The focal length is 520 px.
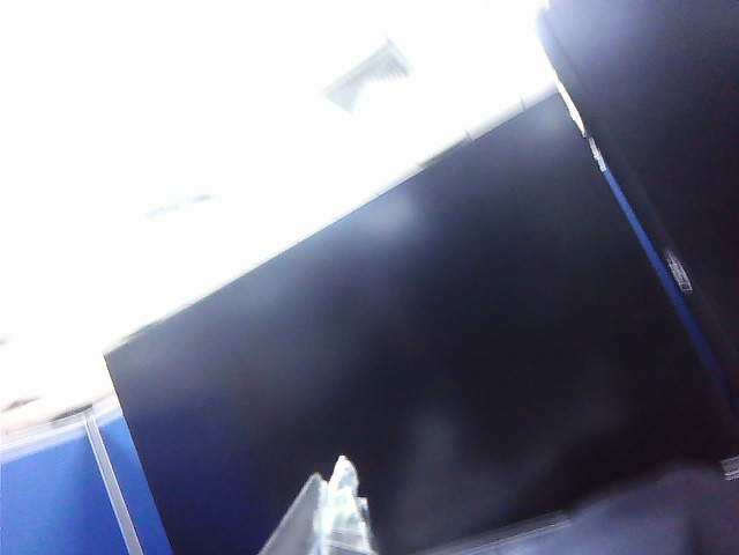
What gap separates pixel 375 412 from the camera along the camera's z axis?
548 millimetres

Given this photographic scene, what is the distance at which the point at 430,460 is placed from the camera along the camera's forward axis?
1.753 ft

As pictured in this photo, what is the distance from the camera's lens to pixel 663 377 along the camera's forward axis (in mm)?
461

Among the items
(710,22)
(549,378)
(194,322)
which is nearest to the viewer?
(710,22)

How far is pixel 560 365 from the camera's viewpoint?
48.7 cm

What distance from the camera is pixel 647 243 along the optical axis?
450 mm

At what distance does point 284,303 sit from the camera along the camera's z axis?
569 millimetres

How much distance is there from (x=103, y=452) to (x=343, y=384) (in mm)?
533

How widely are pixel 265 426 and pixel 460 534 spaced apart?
0.24m

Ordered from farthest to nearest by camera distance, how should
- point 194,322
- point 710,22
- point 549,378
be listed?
point 194,322, point 549,378, point 710,22

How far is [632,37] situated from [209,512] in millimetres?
650

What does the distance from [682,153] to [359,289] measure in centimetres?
30.8

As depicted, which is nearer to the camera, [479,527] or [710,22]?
[710,22]

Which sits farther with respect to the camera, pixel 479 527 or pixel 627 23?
pixel 479 527

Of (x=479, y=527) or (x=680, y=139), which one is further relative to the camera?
(x=479, y=527)

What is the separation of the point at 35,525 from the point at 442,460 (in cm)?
60.2

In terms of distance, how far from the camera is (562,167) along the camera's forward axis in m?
0.47

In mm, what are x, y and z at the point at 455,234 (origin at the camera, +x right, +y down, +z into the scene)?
(76, -40, 503)

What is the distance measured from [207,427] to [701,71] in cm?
59.7

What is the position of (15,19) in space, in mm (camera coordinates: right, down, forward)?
(-565, -402, 816)

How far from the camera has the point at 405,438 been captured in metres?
0.54

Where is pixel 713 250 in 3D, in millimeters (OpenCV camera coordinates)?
(268, -20, 419)

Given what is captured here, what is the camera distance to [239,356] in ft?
1.95
